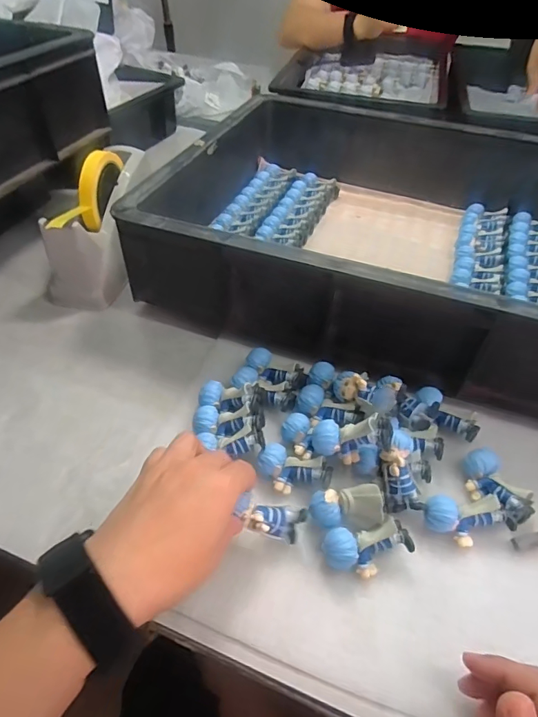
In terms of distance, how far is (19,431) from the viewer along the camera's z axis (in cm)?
40.9

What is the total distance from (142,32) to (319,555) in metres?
1.107

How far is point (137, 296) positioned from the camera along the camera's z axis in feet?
1.701

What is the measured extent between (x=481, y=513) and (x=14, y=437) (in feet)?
1.299

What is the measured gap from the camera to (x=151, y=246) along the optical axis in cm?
46.5

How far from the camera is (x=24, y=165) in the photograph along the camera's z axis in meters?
0.509

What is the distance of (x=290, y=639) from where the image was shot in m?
0.300

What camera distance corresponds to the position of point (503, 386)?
42.8 centimetres

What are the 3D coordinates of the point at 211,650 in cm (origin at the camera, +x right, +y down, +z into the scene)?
(-3.9, 19.6, 30.5)

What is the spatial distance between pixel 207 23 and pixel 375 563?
1.959 m

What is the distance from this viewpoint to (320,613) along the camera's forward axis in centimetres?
31.1

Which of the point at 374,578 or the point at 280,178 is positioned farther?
the point at 280,178

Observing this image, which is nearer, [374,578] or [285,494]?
[374,578]

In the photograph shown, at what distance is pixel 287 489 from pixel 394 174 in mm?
529

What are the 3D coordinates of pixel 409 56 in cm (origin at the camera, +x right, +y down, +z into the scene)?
(32.8, -70.6, 105.9)

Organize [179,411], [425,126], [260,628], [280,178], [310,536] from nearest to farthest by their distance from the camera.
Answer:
[260,628] → [310,536] → [179,411] → [425,126] → [280,178]

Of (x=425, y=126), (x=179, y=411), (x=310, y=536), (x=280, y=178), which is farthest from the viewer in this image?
(x=280, y=178)

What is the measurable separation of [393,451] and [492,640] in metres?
0.138

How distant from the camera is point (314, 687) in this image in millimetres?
289

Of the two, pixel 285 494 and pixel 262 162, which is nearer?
pixel 285 494

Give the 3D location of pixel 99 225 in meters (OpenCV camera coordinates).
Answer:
(-0.198, -0.156, 0.530)

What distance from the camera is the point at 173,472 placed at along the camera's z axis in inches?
10.35

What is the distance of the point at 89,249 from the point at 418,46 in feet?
3.252
